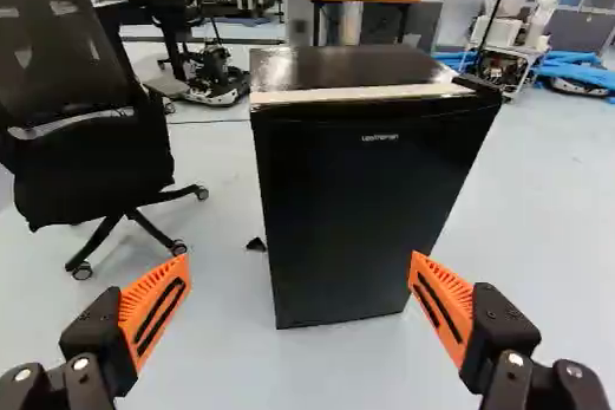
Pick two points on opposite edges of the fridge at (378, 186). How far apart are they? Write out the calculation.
True size ~ 44.7 cm
Opposite edges: (258, 184), (460, 188)
Apparent size = sqrt((460 - 258)**2 + (188 - 184)**2) = 202 px
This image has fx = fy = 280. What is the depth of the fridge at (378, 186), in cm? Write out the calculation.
Depth = focal length * true size / apparent size = 280 * 44.7 / 202 = 62.0 cm
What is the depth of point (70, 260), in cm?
109.2
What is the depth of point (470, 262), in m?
1.172
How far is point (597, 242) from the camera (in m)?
1.247
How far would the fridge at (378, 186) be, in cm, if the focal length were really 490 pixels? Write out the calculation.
Depth = focal length * true size / apparent size = 490 * 44.7 / 202 = 108.4 cm
